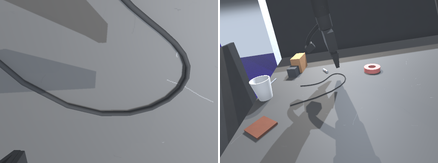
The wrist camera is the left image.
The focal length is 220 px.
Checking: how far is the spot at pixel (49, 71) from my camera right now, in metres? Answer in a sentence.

The camera is separated from the spot at pixel (49, 71) by 0.157 m.

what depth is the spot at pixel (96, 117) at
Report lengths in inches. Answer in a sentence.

From the viewpoint of this photo, the spot at pixel (96, 117) is 7.1 in away.

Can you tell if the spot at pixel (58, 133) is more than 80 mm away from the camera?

Yes.

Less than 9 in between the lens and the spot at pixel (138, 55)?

Yes.

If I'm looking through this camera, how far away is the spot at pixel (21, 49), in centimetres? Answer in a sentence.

The spot at pixel (21, 49) has a depth from the camera of 14.8 cm.

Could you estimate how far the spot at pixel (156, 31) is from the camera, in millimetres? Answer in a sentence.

In camera coordinates, the spot at pixel (156, 31) has a depth of 144 mm.

